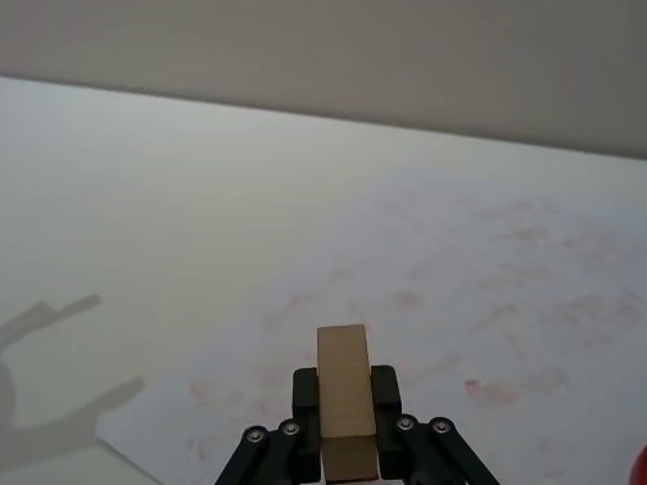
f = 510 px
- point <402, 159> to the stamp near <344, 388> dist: 29.2 centimeters.
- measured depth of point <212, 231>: 36.3 centimeters.
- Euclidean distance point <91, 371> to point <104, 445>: 5.0 centimeters.
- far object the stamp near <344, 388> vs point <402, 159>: Point <402, 159>.
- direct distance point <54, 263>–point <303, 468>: 27.8 centimeters.
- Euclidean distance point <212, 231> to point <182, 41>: 28.6 centimeters.
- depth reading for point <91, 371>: 26.7 centimeters.
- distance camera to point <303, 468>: 14.3 centimeters.
